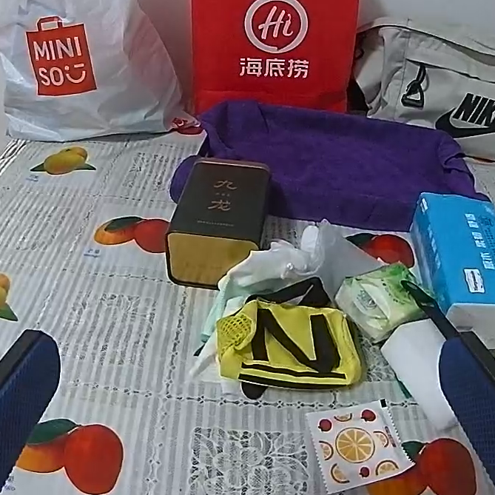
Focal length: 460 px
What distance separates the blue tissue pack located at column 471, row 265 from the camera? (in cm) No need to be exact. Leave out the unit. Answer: 36
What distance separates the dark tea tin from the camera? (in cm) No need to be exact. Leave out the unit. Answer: 38
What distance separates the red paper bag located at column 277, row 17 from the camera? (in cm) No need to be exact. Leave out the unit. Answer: 58
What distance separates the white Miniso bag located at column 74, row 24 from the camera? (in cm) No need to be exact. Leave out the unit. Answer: 48
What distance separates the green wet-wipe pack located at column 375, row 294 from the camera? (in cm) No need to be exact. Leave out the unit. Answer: 36
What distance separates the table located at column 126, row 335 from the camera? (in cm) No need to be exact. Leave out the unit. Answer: 35
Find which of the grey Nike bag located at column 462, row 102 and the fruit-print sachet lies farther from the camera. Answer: grey Nike bag
